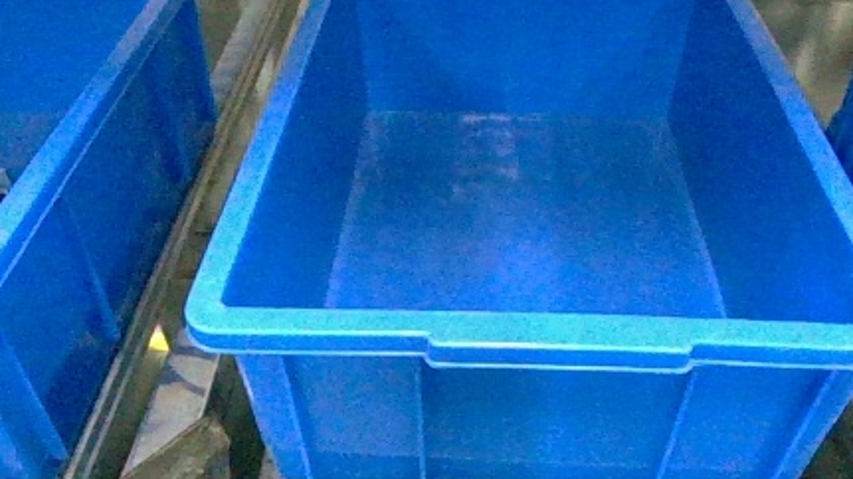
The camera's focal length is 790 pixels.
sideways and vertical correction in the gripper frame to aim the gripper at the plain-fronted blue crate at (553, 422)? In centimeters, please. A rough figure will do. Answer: right by 4, then down by 22
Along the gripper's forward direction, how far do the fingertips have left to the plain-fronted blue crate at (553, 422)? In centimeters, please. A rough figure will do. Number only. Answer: 26
